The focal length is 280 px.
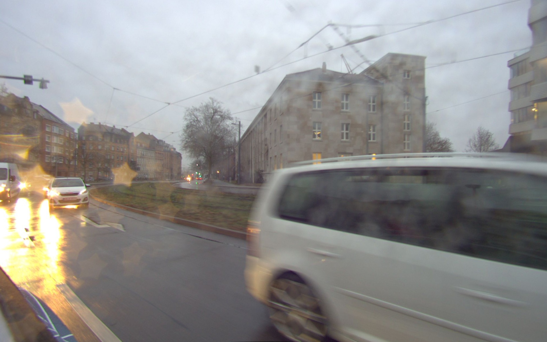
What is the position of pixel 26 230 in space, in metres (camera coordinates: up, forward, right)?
(-1.63, 7.92, -6.76)

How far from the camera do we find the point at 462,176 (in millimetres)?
1763

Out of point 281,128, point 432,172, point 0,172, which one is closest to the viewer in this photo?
point 432,172

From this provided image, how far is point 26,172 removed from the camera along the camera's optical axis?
226 feet

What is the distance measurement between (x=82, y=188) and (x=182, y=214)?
7.68m

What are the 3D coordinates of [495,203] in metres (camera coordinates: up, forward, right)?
(-0.19, 1.68, 1.33)

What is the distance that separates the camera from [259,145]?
54111 mm

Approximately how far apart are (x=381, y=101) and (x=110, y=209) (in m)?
13.4

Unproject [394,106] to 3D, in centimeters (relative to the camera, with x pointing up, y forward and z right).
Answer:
(734, 3396, 1497)

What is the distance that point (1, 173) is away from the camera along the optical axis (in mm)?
17490

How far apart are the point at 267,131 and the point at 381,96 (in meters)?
42.6

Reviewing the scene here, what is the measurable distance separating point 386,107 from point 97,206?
3174 cm

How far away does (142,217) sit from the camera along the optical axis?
10291 mm

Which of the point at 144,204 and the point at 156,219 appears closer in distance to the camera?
the point at 156,219

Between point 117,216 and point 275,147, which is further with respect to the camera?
point 275,147

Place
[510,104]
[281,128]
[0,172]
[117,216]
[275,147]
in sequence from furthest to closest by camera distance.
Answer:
[510,104] → [275,147] → [281,128] → [0,172] → [117,216]

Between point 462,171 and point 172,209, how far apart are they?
11278 millimetres

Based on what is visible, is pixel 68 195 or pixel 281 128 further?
pixel 281 128

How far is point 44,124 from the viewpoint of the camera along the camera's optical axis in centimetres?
7481

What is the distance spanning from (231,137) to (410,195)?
58722 millimetres

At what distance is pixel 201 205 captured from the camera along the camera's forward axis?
44.5 ft

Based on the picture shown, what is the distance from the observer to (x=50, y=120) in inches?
3060

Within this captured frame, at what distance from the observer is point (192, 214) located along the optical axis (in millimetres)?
10097
